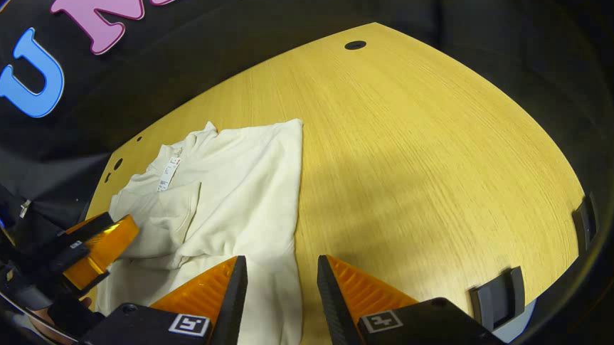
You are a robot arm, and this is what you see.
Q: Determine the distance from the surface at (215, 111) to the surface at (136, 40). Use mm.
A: 315 millimetres or so.
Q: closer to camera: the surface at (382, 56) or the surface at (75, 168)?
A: The nearer one is the surface at (382, 56).
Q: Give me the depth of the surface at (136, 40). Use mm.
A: It's about 354 millimetres away.
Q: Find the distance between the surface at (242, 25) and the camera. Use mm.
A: Looks like 450 millimetres.
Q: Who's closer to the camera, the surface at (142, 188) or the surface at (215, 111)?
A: The surface at (142, 188).
